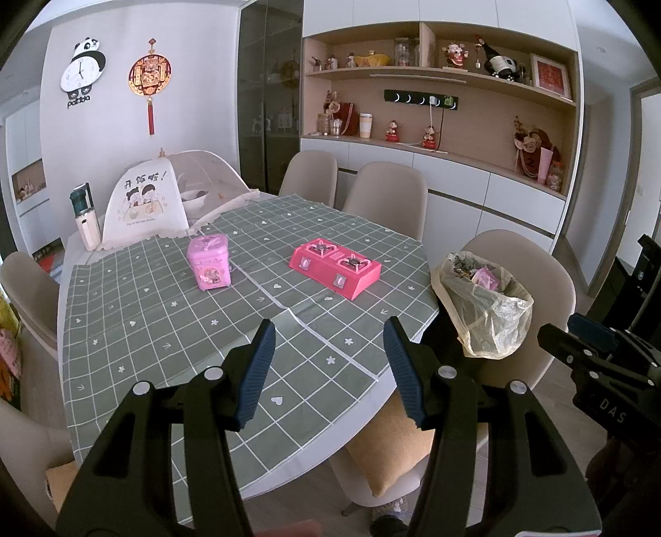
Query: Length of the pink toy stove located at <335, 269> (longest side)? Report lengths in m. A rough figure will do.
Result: Roughly 0.18 m.
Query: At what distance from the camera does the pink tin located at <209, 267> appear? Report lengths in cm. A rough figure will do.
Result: The depth is 44 cm.
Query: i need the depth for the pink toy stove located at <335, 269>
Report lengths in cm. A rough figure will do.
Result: I'd estimate 50 cm.
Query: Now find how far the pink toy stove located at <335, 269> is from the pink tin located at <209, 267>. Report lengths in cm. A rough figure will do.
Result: It comes to 24 cm.
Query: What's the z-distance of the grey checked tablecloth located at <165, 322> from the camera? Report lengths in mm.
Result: Close to 388 mm.
